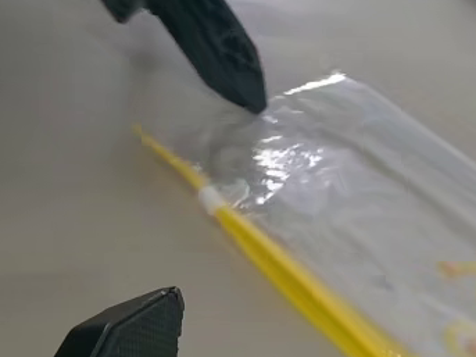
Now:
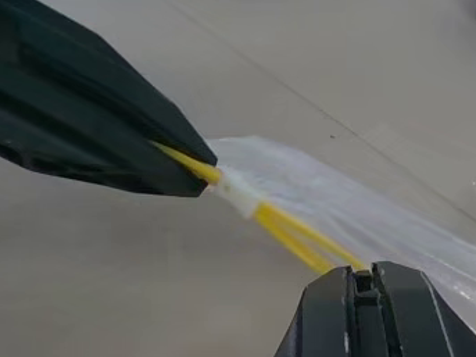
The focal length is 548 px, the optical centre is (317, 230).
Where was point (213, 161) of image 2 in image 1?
moved
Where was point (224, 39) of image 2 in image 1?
out of view
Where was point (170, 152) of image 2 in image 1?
moved
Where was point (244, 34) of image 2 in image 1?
out of view
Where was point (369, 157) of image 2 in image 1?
out of view
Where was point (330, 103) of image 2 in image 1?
out of view
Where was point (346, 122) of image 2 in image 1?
out of view
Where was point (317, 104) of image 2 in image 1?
out of view
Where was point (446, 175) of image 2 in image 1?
out of view
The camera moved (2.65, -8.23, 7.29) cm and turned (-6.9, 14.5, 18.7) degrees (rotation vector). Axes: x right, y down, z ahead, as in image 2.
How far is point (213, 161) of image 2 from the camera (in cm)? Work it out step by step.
Same point in image 1: it moved, so can't triangulate
Depth ≈ 15.1 cm
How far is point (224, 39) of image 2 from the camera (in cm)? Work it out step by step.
Same point in image 1: out of view, so can't triangulate
Depth ≈ 33.2 cm
